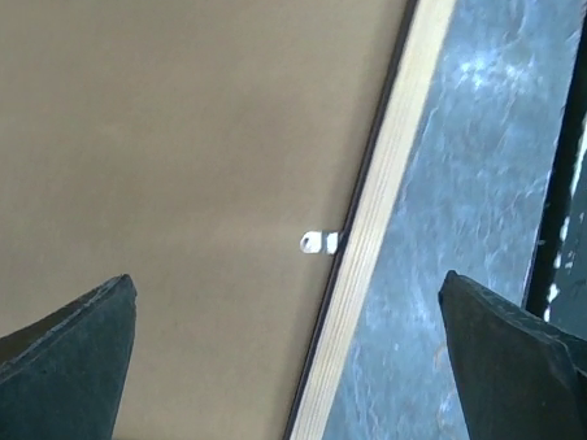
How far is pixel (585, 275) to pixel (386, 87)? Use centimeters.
14.6 cm

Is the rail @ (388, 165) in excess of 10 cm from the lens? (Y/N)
Y

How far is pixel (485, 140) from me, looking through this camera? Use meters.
0.272 m

